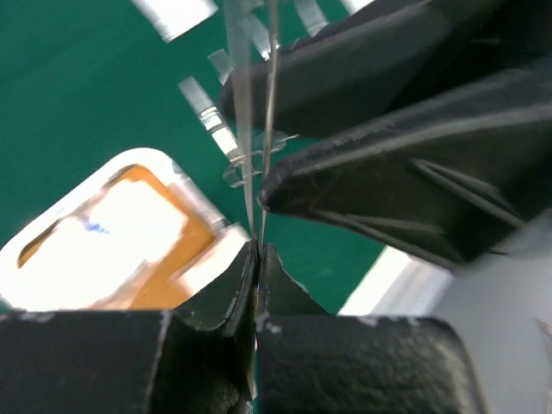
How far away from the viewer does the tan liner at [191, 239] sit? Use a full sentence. The tan liner at [191, 239] lies at roughly 37.6 cm from the camera.
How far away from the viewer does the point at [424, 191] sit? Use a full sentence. The point at [424, 191] lies at roughly 8.6 cm from the camera.
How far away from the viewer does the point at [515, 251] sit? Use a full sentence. The point at [515, 251] lies at roughly 61.0 cm from the camera.
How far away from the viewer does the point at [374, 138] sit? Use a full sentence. The point at [374, 138] lies at roughly 7.2 cm from the camera.
